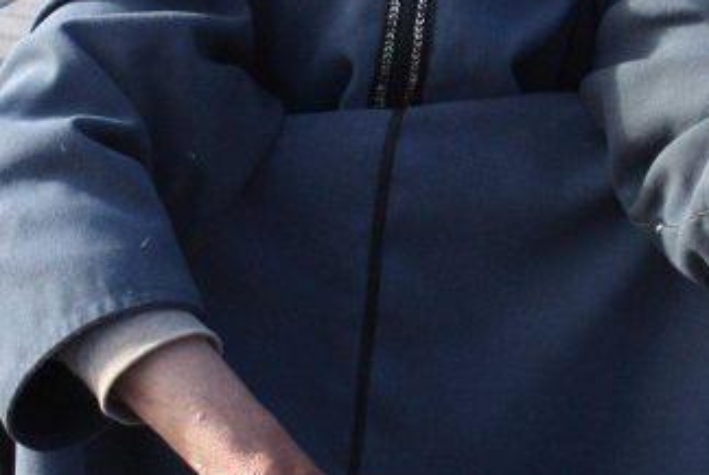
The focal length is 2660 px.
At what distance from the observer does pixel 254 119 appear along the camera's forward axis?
8.43ft

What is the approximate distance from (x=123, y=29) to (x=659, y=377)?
62 centimetres

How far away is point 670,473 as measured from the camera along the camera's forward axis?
2.58m

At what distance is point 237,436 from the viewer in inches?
88.4

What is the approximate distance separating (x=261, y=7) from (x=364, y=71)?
5.2 inches

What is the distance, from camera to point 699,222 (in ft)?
7.72

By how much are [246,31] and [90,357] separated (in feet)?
1.46

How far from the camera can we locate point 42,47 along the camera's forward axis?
2500 millimetres

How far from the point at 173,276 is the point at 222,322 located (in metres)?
0.29

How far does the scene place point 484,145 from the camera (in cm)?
256

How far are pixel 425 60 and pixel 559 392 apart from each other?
0.35m

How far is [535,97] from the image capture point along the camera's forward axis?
8.50 ft

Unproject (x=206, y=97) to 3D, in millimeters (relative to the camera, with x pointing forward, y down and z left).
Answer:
(2527, -133, 140)

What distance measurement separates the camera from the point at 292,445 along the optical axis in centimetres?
228

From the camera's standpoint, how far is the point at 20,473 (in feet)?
8.61

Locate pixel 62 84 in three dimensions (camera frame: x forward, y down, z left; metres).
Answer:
(2.46, -0.14, 0.27)

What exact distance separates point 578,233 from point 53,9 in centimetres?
55

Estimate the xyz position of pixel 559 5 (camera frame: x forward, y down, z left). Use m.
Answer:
(2.63, -0.23, -0.20)
